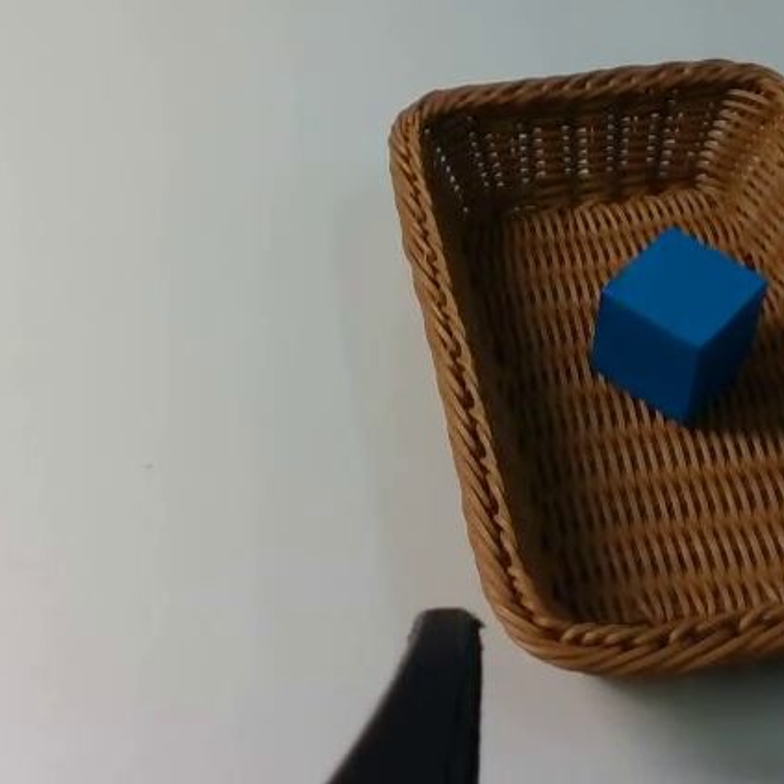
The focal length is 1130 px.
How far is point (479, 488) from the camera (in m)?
0.40
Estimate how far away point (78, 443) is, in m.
0.49
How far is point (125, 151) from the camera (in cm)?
61.8
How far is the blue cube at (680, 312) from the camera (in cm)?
47.4
